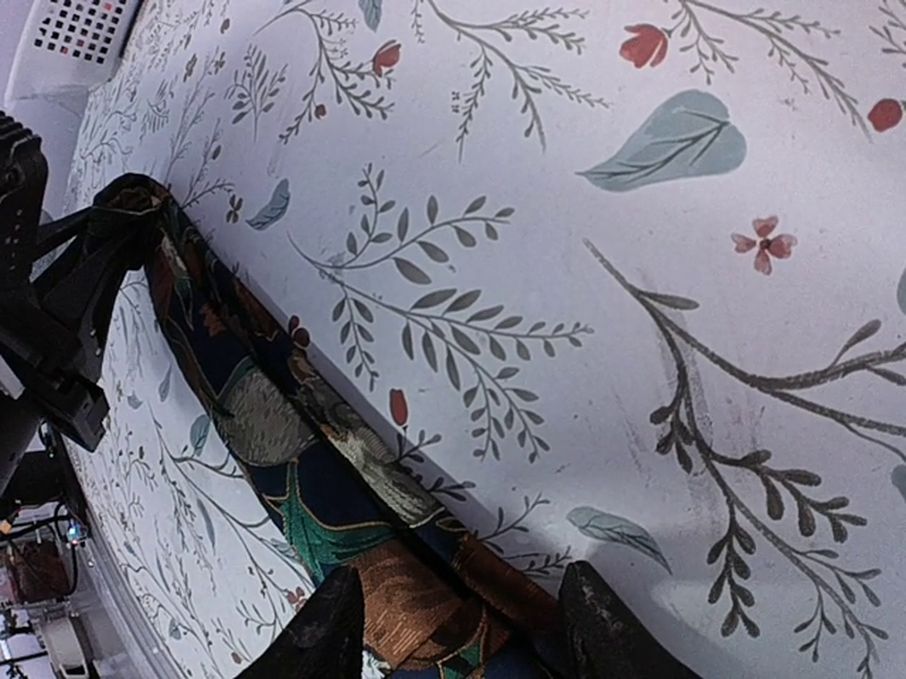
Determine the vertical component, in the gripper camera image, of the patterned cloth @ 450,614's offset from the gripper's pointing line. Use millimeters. 16 millimeters down
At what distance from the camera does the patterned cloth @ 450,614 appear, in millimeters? 102 millimeters
